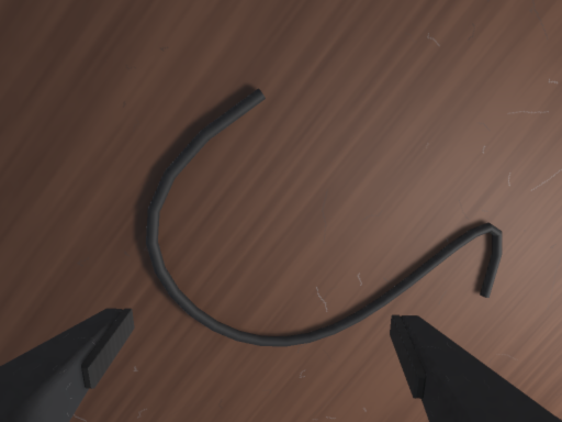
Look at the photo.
The arm's lateral step to align the jaws with the surface at (135, 43) is 6.1 cm left.
For the arm to point straight at the surface at (394, 45), its up/down shift in the gripper's own frame is 7.5 cm up.
In the gripper's forward direction, the gap from the tips to the surface at (225, 409) measures 10.2 cm.
Measured sideways from the fingers, the position of the surface at (394, 45) is 5.6 cm right.
Counting only the direction the gripper points, the surface at (394, 45) is ahead of the jaw tips by 12.5 cm.
With the gripper as reference, the surface at (225, 409) sits to the left.
